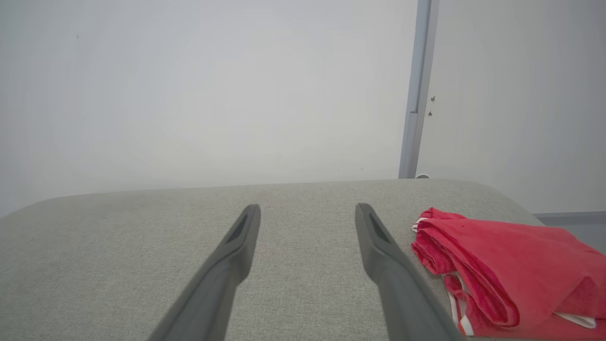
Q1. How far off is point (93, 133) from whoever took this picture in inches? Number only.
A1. 25.5

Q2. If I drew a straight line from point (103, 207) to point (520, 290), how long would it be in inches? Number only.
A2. 25.3

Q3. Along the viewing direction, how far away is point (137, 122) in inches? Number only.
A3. 25.0

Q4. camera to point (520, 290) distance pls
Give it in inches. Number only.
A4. 7.2

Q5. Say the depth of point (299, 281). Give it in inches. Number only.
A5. 10.0

